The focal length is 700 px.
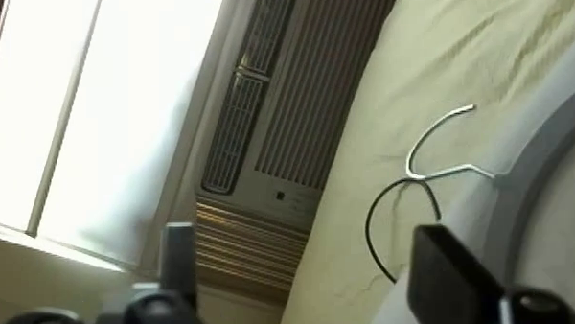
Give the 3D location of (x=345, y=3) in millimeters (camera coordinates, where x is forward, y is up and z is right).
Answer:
(1318, 289, 100)

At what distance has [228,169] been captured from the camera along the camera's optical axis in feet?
4.38

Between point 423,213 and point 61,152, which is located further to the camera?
point 61,152

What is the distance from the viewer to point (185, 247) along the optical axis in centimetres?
14.7

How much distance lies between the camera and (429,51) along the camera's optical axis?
0.97 meters

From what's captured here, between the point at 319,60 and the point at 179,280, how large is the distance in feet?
3.99

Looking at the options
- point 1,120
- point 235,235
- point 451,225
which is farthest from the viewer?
point 235,235

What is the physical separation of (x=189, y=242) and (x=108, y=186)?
1195 millimetres

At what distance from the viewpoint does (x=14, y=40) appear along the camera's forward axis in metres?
1.21

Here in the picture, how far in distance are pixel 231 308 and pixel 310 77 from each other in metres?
0.47

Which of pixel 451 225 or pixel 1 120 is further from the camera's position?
pixel 1 120

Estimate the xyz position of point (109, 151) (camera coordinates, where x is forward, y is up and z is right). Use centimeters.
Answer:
(129.2, 1.9, -33.5)

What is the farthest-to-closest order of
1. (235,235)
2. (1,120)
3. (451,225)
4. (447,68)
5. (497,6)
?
(235,235) → (1,120) → (447,68) → (497,6) → (451,225)

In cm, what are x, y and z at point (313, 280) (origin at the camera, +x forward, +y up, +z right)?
(118.8, -19.8, 4.1)

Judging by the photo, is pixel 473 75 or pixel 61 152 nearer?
pixel 473 75

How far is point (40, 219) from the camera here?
4.205ft

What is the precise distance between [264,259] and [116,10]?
21.60 inches

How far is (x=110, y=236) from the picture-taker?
1.31 m

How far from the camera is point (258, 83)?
1.32m

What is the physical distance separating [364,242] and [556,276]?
2.448 ft

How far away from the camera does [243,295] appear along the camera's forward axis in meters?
1.37

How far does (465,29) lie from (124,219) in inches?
28.60

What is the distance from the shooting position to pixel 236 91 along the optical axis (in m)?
1.32
